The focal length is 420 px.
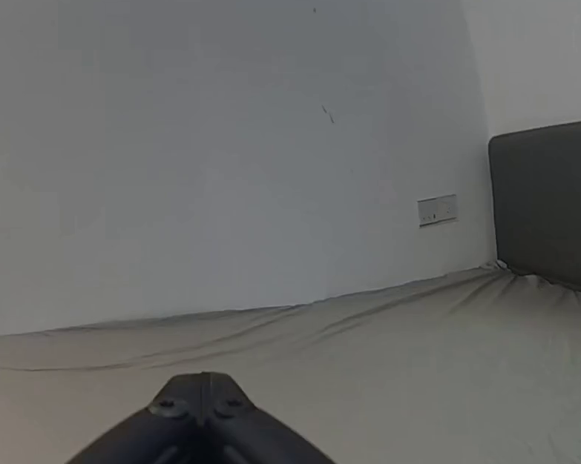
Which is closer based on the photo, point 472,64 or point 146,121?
point 146,121

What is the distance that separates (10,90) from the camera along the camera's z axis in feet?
3.914

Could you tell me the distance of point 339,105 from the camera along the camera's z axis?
1.453 meters

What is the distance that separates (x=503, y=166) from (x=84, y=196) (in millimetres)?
1521

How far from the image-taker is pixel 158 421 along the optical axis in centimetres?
8.4

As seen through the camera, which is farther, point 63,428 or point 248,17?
point 248,17

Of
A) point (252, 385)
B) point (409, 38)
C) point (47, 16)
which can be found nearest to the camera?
point (252, 385)

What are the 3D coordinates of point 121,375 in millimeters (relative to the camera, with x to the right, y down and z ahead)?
(-420, 381, 990)

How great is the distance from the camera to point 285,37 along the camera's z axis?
138.7 cm

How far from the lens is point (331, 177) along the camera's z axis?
1.472 metres

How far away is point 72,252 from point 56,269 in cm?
9.0

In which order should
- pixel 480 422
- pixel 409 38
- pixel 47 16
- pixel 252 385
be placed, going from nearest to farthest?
1. pixel 480 422
2. pixel 252 385
3. pixel 47 16
4. pixel 409 38

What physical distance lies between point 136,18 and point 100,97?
0.315 m

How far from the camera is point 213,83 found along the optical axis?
1.352m

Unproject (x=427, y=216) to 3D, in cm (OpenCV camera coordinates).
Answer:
(52.3, -5.0, 156.6)

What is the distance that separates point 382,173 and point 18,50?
4.594 ft

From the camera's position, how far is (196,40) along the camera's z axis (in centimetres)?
132.2

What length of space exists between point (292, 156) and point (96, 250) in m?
0.752

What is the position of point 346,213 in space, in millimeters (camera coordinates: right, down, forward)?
(198, -62, 1496)

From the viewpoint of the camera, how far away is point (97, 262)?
4.363 ft

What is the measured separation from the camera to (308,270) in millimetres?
1486

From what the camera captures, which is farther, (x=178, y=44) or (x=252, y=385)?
(x=178, y=44)

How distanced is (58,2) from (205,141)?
762mm
